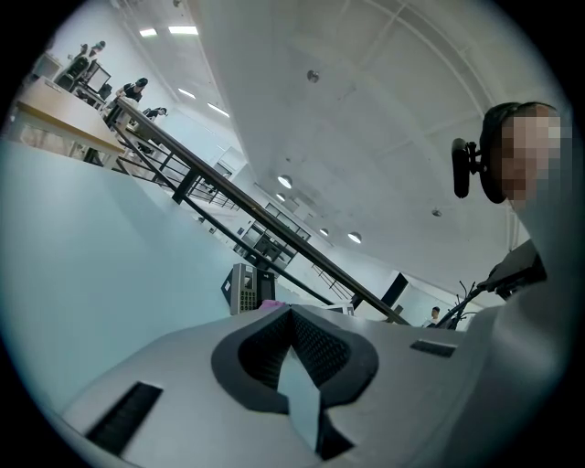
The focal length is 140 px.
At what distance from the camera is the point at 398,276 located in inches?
155.23

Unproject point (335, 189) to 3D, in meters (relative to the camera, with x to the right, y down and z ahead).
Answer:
(1.418, -1.441, 4.351)

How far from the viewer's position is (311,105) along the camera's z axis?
2.39 metres

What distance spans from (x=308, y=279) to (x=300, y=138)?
5778 millimetres

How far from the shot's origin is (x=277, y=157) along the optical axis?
468.4 centimetres

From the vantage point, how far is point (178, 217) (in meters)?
0.50

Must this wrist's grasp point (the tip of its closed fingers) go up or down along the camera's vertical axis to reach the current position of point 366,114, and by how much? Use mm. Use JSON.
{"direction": "up", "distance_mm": 2243}

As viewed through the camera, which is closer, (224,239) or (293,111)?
(293,111)

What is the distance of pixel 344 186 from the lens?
395.5 centimetres

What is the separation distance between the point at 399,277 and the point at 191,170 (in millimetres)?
5750

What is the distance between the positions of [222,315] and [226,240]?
765.3cm

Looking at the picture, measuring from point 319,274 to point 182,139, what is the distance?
27.025 feet

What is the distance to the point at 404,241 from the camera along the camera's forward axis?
354.3 cm

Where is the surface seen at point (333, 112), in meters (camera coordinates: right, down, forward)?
(0.855, -2.517, 2.277)

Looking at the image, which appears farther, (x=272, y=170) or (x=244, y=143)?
(x=272, y=170)

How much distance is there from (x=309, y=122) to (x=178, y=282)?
12.752 ft

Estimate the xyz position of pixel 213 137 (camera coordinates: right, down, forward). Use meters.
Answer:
(-3.067, -3.721, 4.295)

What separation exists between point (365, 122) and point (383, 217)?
2.67 metres

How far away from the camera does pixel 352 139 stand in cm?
255.6

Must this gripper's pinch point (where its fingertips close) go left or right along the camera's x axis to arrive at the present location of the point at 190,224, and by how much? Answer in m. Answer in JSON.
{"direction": "left", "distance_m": 0.473}

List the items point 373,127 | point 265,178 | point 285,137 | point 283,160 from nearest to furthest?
1. point 373,127
2. point 285,137
3. point 283,160
4. point 265,178

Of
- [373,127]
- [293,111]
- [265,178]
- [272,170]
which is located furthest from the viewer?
[265,178]

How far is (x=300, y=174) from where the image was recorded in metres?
4.85

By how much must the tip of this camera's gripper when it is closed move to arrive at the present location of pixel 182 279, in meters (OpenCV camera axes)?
(-0.269, 0.057, 0.158)

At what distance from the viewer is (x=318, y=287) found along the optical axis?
6.12 meters

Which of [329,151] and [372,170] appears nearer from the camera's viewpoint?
[372,170]

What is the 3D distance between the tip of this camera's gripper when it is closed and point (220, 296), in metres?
0.31
